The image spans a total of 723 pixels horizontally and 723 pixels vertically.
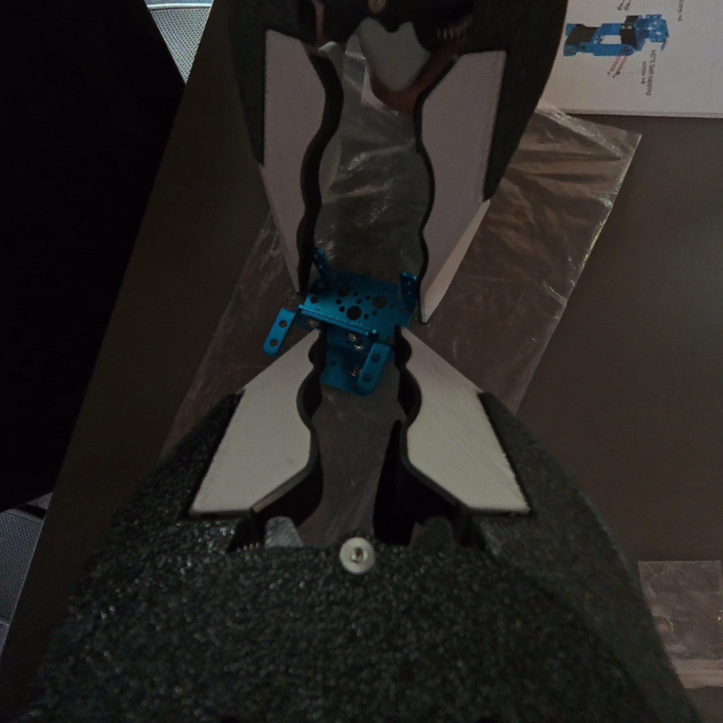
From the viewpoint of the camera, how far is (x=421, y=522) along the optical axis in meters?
0.074

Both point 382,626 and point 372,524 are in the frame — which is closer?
point 382,626

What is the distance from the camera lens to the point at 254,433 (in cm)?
8.0

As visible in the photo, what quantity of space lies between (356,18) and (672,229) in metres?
0.182

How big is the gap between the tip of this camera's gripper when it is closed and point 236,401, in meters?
0.077

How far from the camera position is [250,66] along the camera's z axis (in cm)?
10.9

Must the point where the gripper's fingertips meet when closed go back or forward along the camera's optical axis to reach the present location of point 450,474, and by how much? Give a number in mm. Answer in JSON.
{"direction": "back", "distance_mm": 83}

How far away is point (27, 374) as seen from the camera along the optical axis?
0.567 ft

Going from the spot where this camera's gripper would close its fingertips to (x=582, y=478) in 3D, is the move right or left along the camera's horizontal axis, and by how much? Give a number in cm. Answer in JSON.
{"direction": "right", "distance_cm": 11.6}

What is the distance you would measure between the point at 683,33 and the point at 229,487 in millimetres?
303

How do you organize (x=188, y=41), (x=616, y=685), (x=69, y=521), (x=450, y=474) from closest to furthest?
1. (x=616, y=685)
2. (x=450, y=474)
3. (x=69, y=521)
4. (x=188, y=41)

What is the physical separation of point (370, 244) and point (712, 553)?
236mm

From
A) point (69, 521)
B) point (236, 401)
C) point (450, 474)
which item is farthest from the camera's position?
point (69, 521)

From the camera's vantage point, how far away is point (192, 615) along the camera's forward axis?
0.045 meters

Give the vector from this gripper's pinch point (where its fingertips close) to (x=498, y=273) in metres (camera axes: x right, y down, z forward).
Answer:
(0.077, -0.034, 0.016)

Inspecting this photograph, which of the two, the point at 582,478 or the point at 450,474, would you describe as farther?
the point at 582,478

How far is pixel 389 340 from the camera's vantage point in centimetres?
16.5

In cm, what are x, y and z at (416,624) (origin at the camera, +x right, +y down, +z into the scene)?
(0.8, 3.8, 4.4)

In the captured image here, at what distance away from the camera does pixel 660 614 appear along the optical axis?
0.151 m

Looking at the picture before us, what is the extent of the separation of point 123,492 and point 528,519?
0.725ft

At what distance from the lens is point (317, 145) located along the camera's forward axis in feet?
0.408

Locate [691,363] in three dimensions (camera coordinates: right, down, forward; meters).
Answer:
(0.170, 0.001, 0.156)

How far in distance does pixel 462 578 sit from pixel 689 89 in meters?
0.266

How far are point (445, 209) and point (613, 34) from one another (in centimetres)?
16.7

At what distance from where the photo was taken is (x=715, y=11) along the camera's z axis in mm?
162

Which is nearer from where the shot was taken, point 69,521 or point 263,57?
point 263,57

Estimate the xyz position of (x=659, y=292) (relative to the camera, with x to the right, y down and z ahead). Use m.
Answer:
(0.156, -0.036, 0.159)
